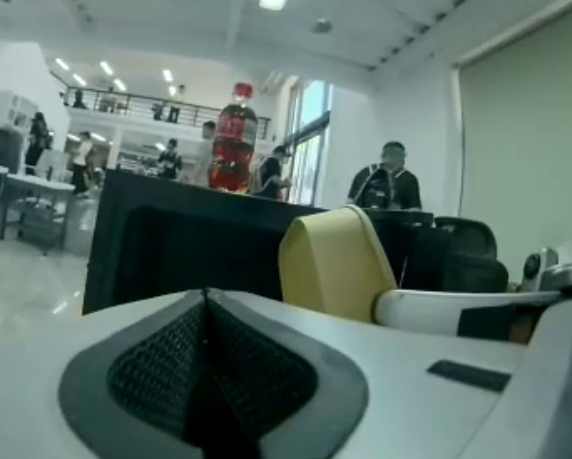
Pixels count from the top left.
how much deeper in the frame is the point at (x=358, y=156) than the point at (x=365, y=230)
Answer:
10.5 ft.
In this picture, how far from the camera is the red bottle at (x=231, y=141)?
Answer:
1.0 ft.
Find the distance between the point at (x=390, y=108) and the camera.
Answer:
9.3 ft.
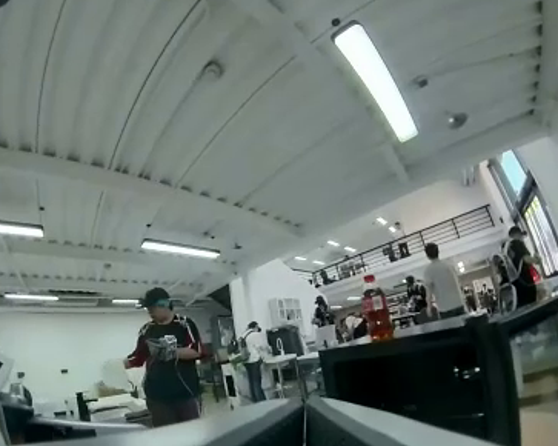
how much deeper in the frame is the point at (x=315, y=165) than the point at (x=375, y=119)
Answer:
1.8 ft.
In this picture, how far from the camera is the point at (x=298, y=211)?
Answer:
11.6 ft.
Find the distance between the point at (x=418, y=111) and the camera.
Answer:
6.8 ft.
